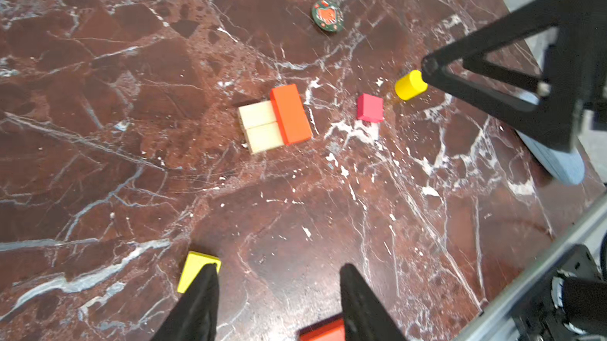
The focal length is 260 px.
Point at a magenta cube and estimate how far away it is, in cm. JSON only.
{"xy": [368, 104], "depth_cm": 34.5}
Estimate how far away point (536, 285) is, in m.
0.364
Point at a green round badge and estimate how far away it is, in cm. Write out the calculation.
Position in the image: (327, 14)
Edges: (315, 3), (340, 29)
Size in the image = √((340 − 315)² + (29 − 3)²) = 36 px
True size ≈ 5.1 cm
Depth = focal length × true size ÷ size in the image = 260 × 5.1 ÷ 36 = 36.8 cm
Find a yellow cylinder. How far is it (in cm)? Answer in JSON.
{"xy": [409, 86], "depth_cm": 36.2}
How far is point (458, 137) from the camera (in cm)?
40.2
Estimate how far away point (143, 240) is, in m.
0.240
